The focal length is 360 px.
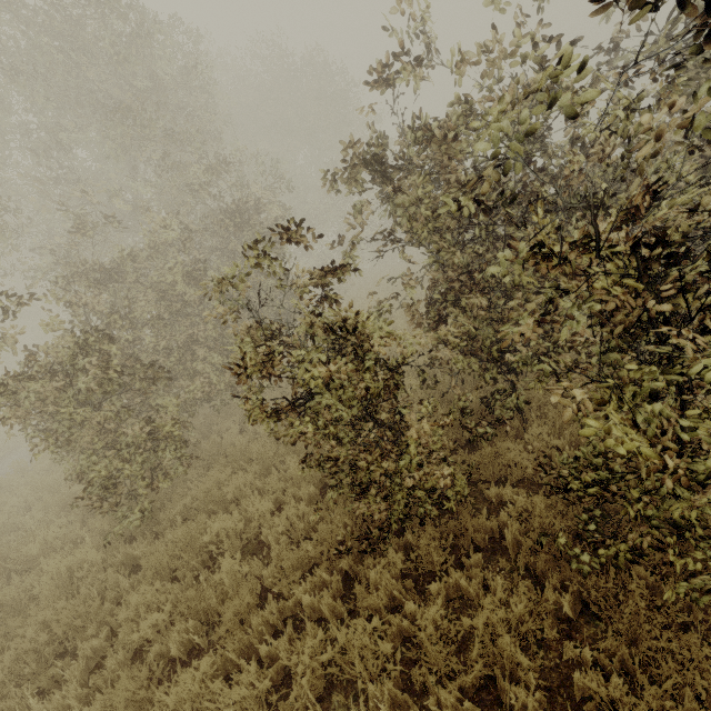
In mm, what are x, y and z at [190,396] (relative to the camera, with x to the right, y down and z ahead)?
(-3665, 901, 7898)

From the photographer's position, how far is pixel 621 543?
2879mm

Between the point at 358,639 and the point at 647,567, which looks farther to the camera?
the point at 647,567

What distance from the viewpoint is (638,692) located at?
2.84 metres

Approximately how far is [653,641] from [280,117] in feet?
81.0

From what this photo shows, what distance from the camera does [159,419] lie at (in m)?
6.27

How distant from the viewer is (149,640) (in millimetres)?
4469

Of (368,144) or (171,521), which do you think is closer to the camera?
(368,144)

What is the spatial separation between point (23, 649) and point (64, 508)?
13.7ft

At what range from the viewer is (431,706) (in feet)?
9.91

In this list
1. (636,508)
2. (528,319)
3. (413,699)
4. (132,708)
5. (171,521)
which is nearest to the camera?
(528,319)

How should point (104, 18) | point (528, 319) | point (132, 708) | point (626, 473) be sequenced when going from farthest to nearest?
point (104, 18) → point (132, 708) → point (626, 473) → point (528, 319)

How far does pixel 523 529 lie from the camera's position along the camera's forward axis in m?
4.13

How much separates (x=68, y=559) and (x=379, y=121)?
29.5 metres

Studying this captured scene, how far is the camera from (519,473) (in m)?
5.12

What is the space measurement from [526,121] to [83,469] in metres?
7.29

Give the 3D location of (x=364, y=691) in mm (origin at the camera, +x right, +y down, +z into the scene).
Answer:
(90, 3213, 3398)

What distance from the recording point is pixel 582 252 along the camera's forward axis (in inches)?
75.9

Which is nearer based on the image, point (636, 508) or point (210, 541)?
point (636, 508)

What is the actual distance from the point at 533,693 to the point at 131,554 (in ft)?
19.8

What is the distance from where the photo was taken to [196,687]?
335 centimetres

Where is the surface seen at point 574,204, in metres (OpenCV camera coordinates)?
(0.99, -0.68, 1.60)

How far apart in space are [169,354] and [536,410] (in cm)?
772
